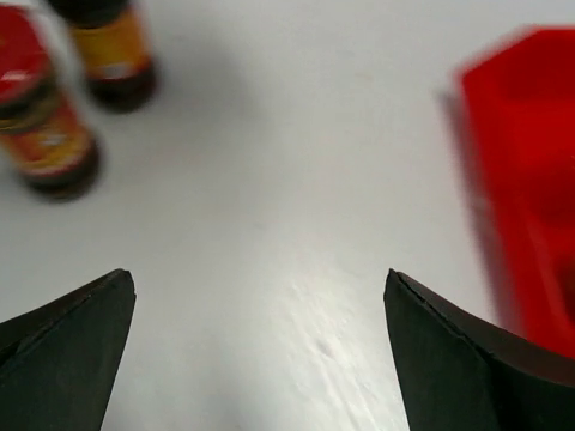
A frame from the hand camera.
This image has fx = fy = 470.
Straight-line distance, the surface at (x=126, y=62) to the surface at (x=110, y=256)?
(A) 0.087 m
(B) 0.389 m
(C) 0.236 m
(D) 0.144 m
(D) 0.144 m
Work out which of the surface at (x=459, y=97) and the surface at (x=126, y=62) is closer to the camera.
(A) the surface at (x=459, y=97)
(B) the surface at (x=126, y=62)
(B) the surface at (x=126, y=62)
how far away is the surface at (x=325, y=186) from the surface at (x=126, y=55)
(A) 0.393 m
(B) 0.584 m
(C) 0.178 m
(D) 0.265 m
(C) 0.178 m
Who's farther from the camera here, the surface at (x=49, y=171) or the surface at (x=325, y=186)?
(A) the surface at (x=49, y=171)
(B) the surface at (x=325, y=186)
(B) the surface at (x=325, y=186)
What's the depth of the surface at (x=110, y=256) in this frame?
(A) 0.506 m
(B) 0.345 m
(B) 0.345 m
